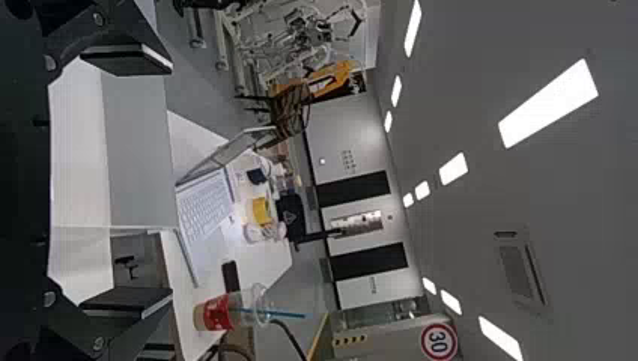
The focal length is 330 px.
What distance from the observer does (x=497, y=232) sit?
12.318ft

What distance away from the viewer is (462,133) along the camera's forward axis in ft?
13.677

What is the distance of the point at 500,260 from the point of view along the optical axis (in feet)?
12.464

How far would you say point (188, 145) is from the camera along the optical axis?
87.9cm

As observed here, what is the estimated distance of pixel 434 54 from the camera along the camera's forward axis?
15.094 ft

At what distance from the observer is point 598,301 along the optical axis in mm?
2442

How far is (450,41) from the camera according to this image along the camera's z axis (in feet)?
13.276

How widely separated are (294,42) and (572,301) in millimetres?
3856

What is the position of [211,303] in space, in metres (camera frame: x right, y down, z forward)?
(-0.253, 0.281, 0.736)

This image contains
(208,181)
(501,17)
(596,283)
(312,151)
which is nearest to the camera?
(208,181)

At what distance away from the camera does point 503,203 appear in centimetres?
350.5

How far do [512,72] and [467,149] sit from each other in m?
1.292

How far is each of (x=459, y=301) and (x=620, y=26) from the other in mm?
4484

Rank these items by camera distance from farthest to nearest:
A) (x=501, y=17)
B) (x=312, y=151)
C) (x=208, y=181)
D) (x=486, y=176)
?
(x=312, y=151) → (x=486, y=176) → (x=501, y=17) → (x=208, y=181)

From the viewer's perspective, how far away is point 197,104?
2888 millimetres

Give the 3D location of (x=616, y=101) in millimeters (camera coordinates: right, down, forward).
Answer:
(1807, -480, 2001)

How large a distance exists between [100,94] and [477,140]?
402.1cm

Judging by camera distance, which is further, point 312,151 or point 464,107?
point 312,151

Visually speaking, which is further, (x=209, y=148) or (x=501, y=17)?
(x=501, y=17)

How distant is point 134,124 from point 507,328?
4659mm

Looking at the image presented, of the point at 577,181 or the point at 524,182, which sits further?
the point at 524,182

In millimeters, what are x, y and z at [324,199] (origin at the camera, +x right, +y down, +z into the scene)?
(20, 476, 7757)

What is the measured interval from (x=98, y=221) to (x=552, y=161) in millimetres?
3129
